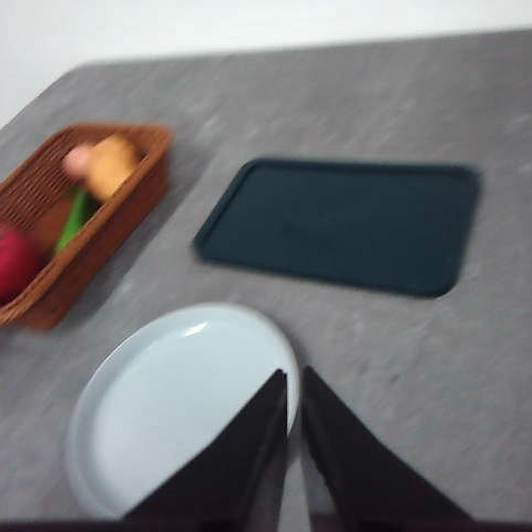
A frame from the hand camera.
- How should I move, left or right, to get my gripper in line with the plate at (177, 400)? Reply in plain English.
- Hmm, left.
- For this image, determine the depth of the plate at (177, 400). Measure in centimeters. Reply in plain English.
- The depth is 40.5 cm.
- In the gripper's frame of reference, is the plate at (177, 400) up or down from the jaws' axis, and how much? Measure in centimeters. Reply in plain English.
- Shift 17.7 cm down.
